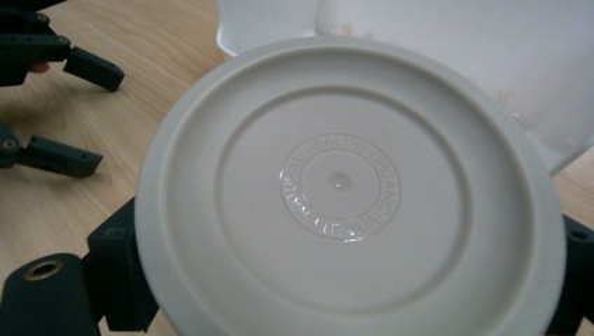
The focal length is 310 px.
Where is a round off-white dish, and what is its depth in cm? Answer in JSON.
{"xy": [349, 210], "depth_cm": 7.3}
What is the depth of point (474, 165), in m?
0.077
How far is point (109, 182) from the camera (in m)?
0.214
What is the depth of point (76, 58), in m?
0.242
